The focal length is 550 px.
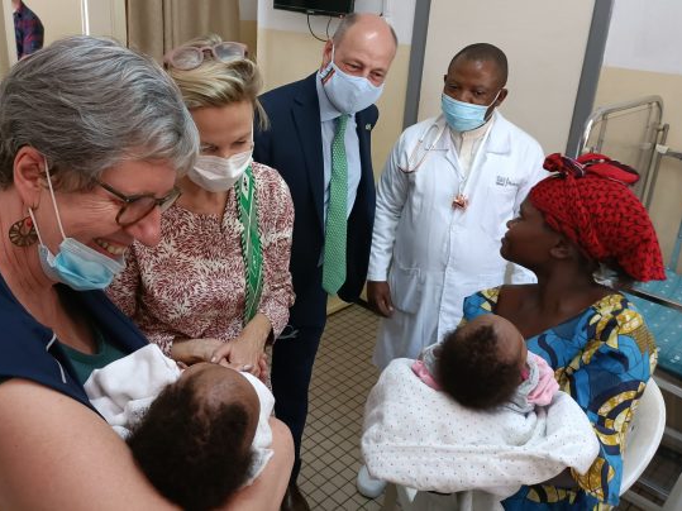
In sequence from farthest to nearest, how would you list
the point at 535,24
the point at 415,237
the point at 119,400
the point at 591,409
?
the point at 535,24
the point at 415,237
the point at 591,409
the point at 119,400

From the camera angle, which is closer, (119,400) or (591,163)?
(119,400)

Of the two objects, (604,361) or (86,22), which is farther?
(86,22)

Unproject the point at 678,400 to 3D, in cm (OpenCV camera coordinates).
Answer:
(150, 64, 241)

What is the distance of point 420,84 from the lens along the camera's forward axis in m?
2.99

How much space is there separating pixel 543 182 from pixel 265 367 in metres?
0.85

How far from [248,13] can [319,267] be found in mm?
2379

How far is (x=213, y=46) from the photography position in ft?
4.24

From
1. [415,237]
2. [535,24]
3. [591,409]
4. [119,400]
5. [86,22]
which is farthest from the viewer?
[86,22]

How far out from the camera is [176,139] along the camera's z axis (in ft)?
2.85

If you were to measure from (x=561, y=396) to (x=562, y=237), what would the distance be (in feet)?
1.22

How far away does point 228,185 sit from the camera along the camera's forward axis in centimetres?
129

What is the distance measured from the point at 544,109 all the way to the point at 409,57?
81 centimetres

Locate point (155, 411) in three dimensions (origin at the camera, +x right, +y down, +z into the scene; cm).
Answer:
(-28, 23, 83)

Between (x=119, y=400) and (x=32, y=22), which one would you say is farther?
(x=32, y=22)

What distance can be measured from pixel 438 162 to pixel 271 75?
5.70 feet

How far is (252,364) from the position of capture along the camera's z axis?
4.34ft

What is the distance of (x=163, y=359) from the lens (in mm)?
976

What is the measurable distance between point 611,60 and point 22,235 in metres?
2.39

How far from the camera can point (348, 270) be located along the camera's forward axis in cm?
222

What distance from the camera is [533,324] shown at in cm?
129

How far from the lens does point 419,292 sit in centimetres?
209

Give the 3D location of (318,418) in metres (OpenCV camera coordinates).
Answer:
(-0.11, 0.77, 2.58)
